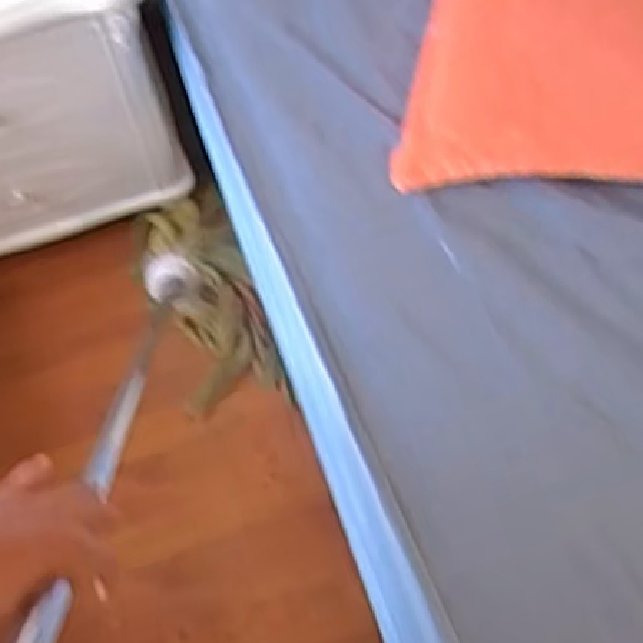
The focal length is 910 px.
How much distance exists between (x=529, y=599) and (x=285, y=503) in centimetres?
50.2

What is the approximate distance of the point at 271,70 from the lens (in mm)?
961

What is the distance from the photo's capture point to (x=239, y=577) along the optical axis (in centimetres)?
124.3

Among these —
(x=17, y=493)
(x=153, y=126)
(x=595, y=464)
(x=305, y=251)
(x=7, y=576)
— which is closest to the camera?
(x=7, y=576)

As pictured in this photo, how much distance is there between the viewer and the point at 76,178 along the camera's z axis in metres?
1.285

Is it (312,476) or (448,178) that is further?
(312,476)

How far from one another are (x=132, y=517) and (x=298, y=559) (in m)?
0.235

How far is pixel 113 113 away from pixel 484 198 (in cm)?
55.8

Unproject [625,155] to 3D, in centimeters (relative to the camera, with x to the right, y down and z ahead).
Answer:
(29.1, -15.9, 84.2)

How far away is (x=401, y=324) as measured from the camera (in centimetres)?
91.0

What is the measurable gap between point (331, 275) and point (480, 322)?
15.7cm

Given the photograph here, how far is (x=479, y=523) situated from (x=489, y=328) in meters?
0.183

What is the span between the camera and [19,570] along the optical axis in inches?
23.02

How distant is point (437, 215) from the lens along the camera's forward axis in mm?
888

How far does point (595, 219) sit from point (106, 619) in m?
0.805

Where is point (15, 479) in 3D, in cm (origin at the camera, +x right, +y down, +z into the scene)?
(-21.3, 10.8, 66.3)

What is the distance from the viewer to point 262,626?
4.003ft

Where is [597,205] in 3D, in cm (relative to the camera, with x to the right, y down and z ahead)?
(26.7, -11.2, 85.6)

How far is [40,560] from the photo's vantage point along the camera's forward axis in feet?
1.942

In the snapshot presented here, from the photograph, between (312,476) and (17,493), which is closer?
(17,493)

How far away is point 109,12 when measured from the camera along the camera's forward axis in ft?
3.391

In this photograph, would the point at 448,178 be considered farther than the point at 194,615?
No

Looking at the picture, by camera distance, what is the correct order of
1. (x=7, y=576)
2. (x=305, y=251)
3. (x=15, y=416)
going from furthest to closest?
1. (x=15, y=416)
2. (x=305, y=251)
3. (x=7, y=576)
